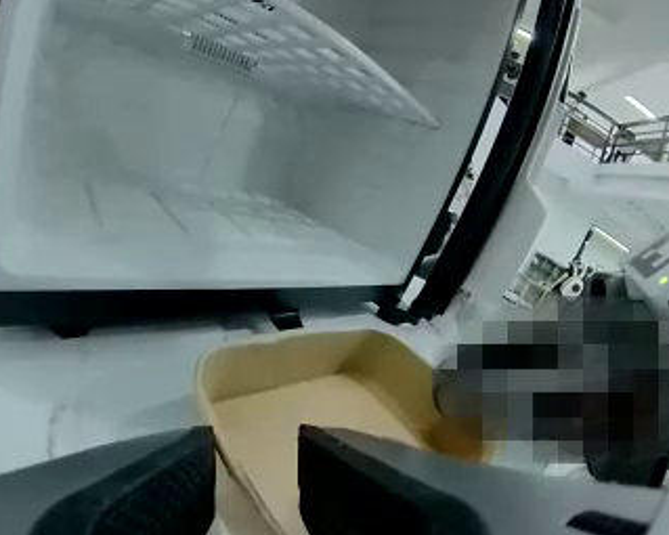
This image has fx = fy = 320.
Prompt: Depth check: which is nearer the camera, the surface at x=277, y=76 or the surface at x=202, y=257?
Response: Going with the surface at x=202, y=257.

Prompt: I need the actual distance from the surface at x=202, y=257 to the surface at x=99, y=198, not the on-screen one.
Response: The distance is about 0.112 meters.

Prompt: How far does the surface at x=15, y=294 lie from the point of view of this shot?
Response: 0.097 meters, roughly.

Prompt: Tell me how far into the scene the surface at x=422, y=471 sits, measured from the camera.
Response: Close to 0.070 meters.

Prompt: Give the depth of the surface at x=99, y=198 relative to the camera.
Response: I'd estimate 0.205 meters.

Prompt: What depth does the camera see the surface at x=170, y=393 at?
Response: Somewhere near 0.158 meters.

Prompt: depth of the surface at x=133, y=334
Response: Around 0.176 meters.

